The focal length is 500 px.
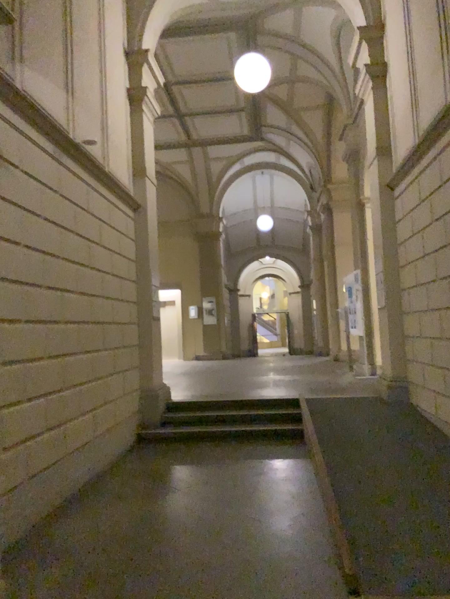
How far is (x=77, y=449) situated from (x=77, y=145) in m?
2.79

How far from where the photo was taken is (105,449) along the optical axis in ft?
16.4

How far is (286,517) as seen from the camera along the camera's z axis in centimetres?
344

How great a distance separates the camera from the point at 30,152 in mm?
3742

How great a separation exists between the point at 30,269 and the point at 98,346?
1506mm

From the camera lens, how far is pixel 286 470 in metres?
4.46

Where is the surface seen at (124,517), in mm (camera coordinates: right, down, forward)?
(-709, 1594, 3555)

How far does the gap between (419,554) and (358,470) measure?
1.17 meters

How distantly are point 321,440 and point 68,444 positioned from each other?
2.30 metres

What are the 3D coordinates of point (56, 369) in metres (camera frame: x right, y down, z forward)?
(-1.35, 0.62, 4.03)

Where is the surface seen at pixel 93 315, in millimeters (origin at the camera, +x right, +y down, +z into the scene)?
(-1271, 224, 4883)

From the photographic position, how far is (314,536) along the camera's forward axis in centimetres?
314

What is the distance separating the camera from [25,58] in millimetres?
3908

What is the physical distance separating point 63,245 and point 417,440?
3.52 meters

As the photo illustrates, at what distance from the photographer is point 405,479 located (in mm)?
3680

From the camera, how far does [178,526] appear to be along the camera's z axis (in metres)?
3.36

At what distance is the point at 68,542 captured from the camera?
317 centimetres
